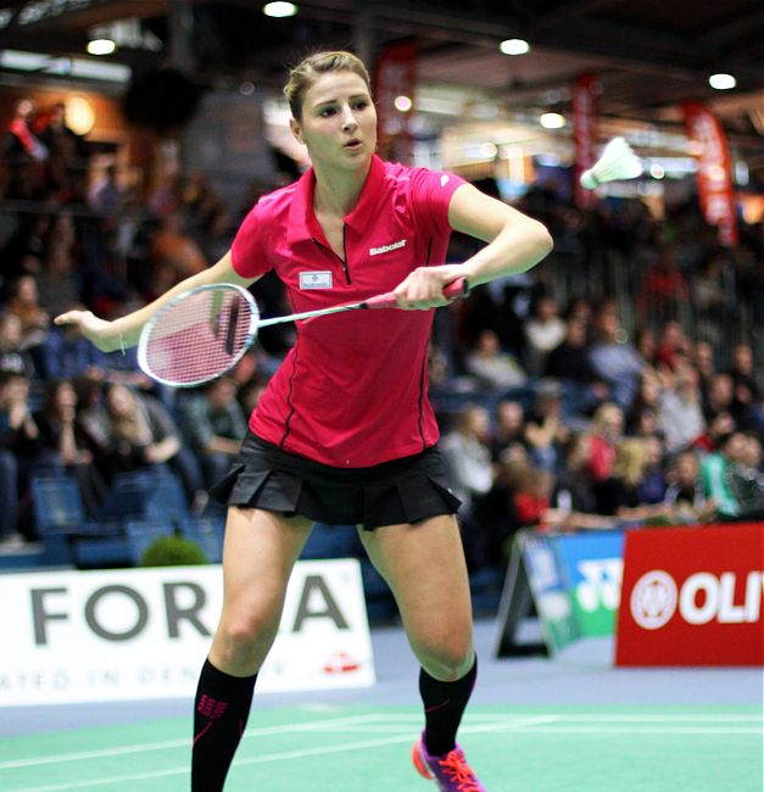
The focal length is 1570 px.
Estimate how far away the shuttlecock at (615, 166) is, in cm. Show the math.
Endpoints: (583, 187), (633, 150)
True size: about 16.5 cm
Size in pixels = sqrt((633 - 583)^2 + (187 - 150)^2) = 62 px
Depth = focal length * true size / size in pixels = 1570 * 16.5 / 62 = 417.8 cm
